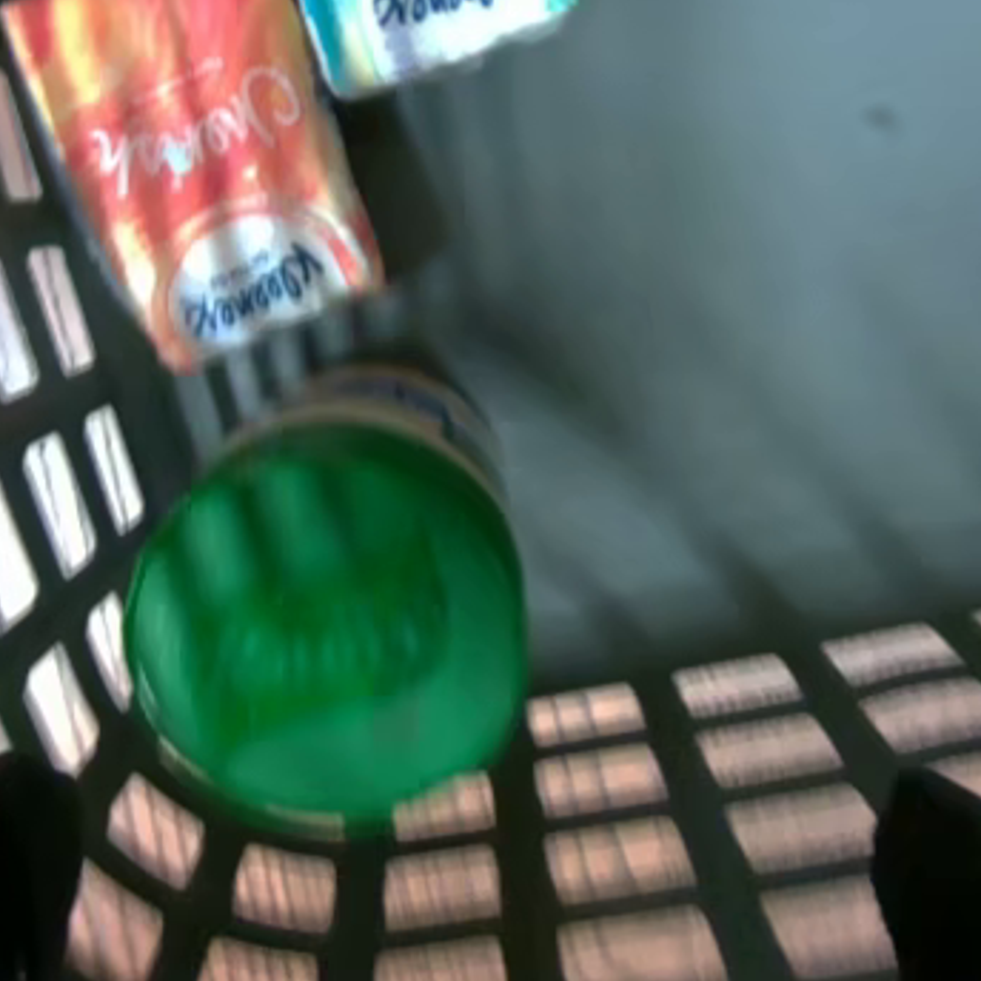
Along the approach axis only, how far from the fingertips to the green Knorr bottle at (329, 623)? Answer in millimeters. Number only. 50
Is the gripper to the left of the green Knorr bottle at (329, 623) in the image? No
